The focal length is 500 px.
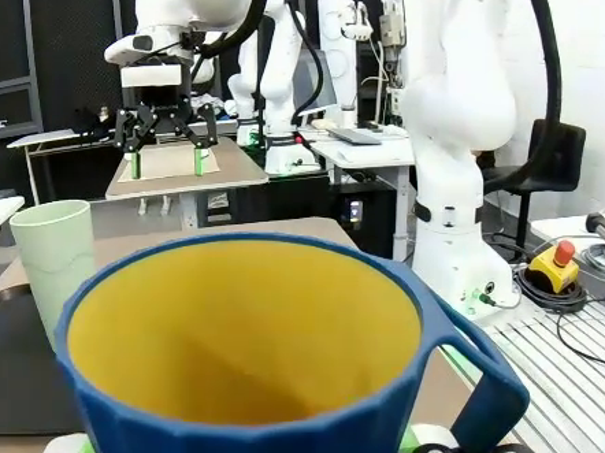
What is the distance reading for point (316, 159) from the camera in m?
2.013

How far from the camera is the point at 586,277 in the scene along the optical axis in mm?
899

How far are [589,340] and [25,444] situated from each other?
820 millimetres

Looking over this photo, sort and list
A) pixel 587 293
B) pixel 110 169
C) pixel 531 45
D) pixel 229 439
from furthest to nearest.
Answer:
pixel 110 169 → pixel 531 45 → pixel 587 293 → pixel 229 439

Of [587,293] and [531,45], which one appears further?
[531,45]

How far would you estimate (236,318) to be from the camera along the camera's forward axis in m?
0.126

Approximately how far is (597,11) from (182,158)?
7.877ft

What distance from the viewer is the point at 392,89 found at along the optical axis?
4.763 meters

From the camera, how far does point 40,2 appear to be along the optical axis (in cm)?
392.2

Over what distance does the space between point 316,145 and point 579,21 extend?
71.76 inches

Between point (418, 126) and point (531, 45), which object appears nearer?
point (418, 126)

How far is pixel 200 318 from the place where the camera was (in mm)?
122

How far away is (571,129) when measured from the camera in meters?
2.484

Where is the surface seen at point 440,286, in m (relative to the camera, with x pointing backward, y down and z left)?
(-0.804, 0.098, -0.231)

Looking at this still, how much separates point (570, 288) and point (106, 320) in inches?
38.54

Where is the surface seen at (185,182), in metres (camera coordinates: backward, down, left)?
(-1.713, -0.157, 0.411)

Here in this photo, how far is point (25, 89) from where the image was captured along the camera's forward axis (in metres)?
4.103

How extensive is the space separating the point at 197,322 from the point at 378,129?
2.642m

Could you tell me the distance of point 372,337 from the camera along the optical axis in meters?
0.111

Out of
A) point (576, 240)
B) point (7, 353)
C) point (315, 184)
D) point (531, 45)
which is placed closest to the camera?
point (7, 353)

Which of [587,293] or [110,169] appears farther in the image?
[110,169]

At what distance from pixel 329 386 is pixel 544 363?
0.689 m

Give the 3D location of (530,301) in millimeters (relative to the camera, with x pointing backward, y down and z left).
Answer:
(-863, 135, -433)
